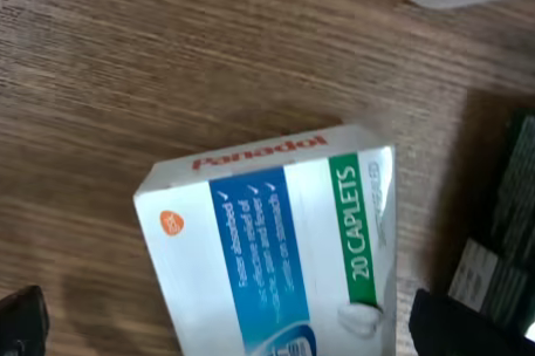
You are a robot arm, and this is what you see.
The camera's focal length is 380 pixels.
Question: Move the end effector until it points at the box at 267,213 — how far in each direction, sideways and vertical? Answer in a sentence.
Answer: Relative to where the gripper currently aims, the box at 267,213 lies 6 mm right and 33 mm up.

Question: Tell me how far into the scene the box at 267,213 sits, measured from the camera. Answer in a sentence.
Answer: The camera sees the box at 267,213 at a depth of 71 mm.

